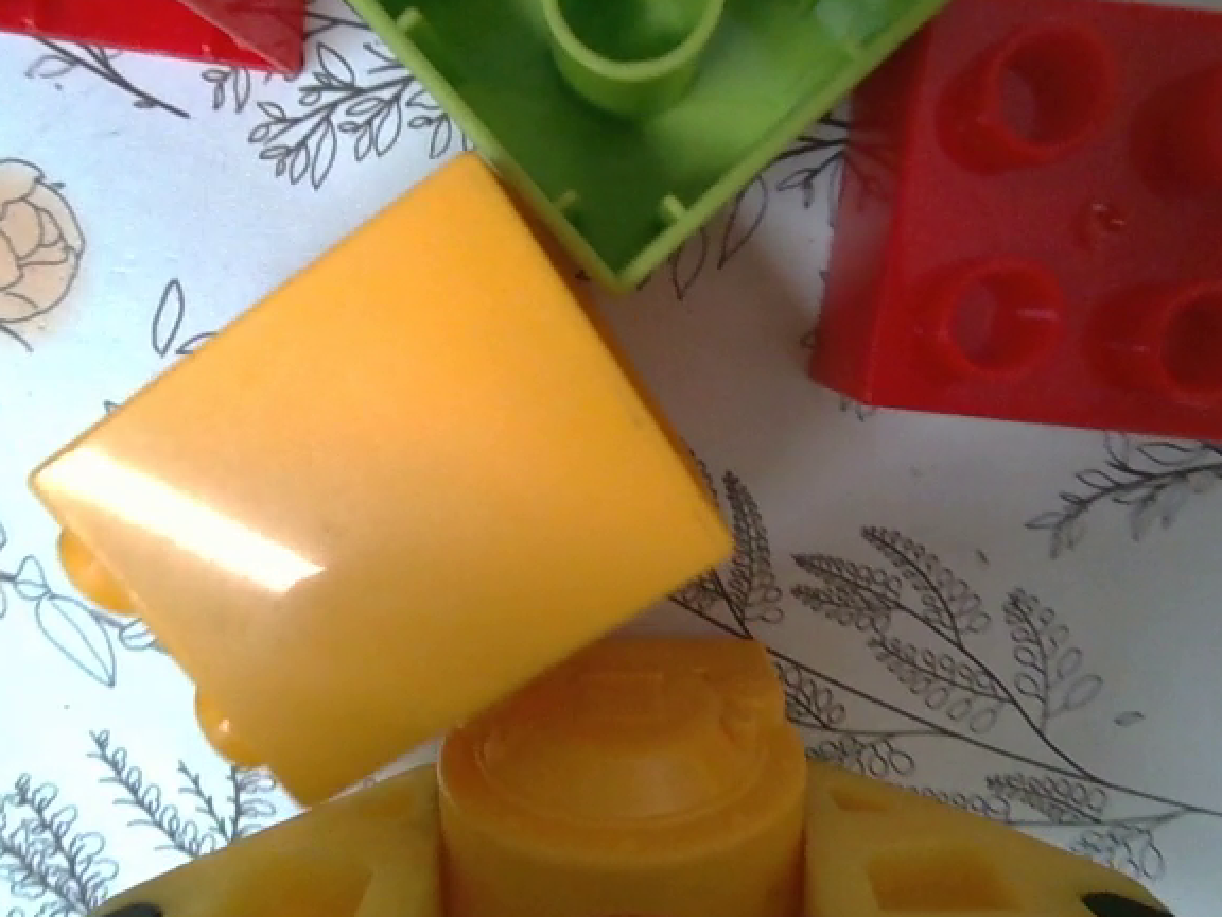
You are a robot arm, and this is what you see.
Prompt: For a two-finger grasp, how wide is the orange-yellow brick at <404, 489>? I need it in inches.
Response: 1.4 in

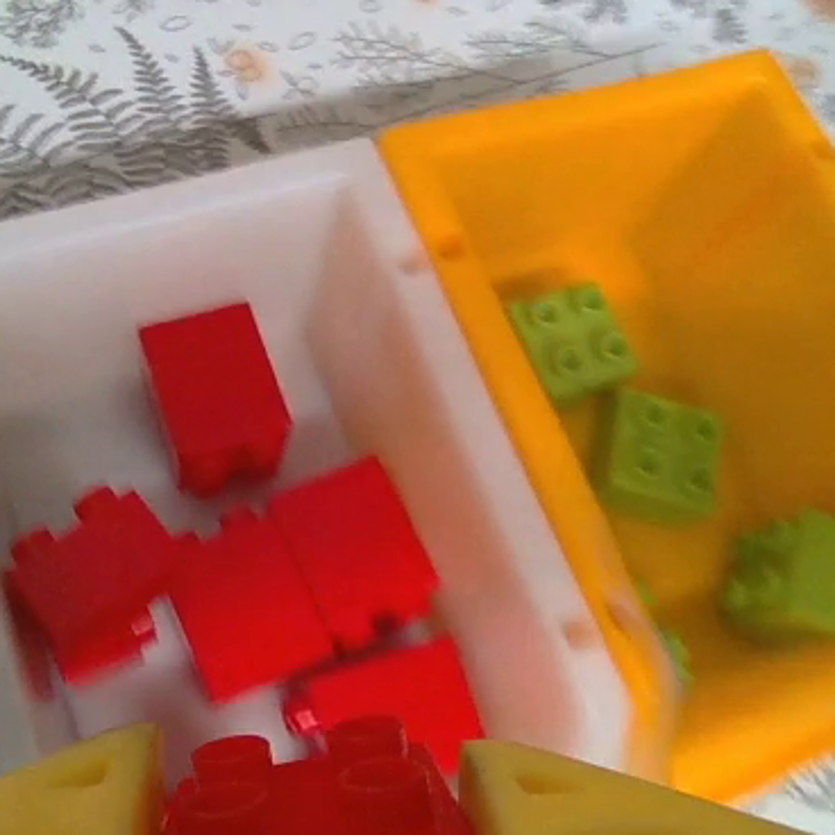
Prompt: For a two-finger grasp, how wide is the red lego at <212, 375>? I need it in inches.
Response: 1.2 in

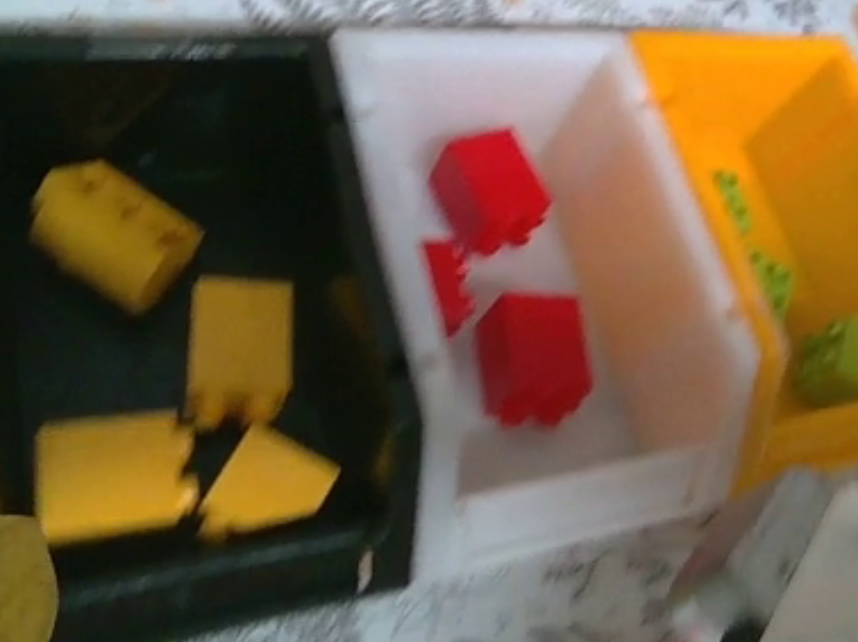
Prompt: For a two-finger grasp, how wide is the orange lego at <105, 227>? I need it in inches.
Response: 2.0 in

